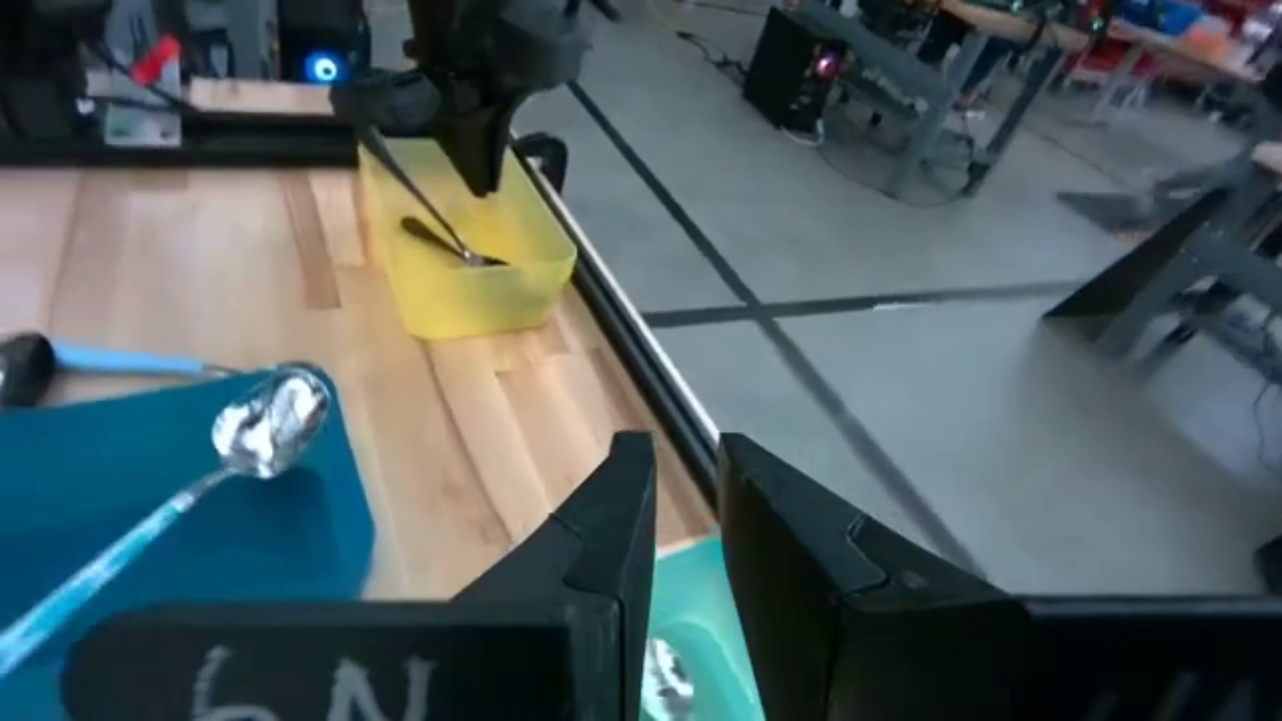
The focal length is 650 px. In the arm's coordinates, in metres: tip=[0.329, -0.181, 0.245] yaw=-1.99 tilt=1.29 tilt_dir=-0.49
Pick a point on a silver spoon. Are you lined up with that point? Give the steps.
Silver spoon: at (662, 677)
Spot straight below the gripper: below the picture
Offset right in the picture ≈ 0.056 m
Offset up in the picture ≈ 0.082 m
Picture right, in the arm's axes = (cos(yaw), sin(yaw)) = (cos(-1.99), sin(-1.99)) = (-0.407, -0.913)
Picture up, in the arm's axes = (-sin(yaw), cos(yaw)) = (0.913, -0.407)
Move = offset right * picture right + offset up * picture up = 0.056 * (-0.407, -0.913) + 0.082 * (0.913, -0.407) = (0.052, -0.085) m
New position = tip + move = (0.329, -0.181) + (0.052, -0.085) = (0.381, -0.266) m
Length of the move = sqrt(0.052^2 + (-0.085)^2) = 0.100 m
Lined up (within 0.02 m)? 0.100 >= 0.02, so no
